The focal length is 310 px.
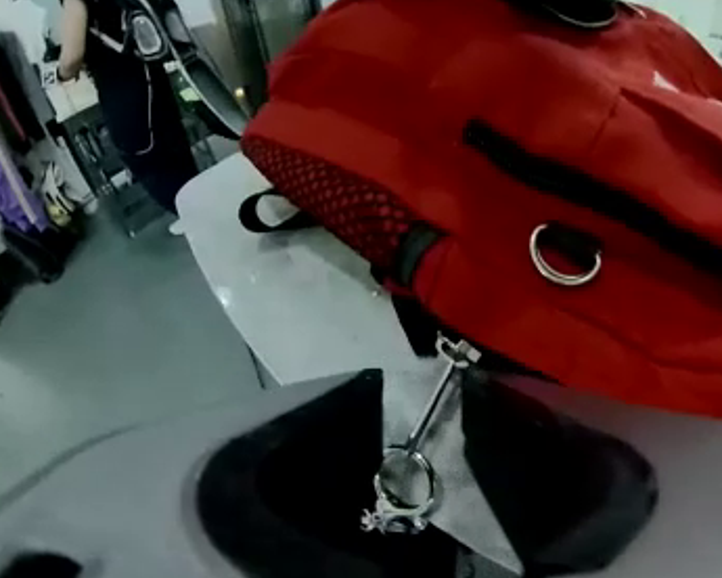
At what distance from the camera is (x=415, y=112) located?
4.64 inches

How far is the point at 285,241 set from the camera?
7.62 inches

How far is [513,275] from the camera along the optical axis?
109 mm

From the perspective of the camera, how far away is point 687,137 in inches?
2.87

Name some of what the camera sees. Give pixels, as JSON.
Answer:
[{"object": "backpack", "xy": [145, 34]}]

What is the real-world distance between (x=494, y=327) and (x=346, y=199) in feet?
0.269

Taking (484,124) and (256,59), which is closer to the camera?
(484,124)

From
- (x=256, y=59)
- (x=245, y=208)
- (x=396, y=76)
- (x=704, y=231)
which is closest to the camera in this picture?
(x=704, y=231)

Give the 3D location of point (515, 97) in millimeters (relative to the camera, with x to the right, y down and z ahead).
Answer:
(57, -72, 95)

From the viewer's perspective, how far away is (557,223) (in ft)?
0.369

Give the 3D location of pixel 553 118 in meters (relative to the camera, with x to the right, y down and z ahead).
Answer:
(0.070, -0.062, 0.091)

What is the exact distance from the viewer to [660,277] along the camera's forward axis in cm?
9.4

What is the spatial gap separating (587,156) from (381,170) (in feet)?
0.274

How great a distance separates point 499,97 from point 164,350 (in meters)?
1.430

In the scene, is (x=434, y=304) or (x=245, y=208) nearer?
(x=434, y=304)

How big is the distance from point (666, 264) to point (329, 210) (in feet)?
0.494

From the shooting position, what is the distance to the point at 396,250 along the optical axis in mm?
121

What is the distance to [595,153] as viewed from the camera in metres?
0.088
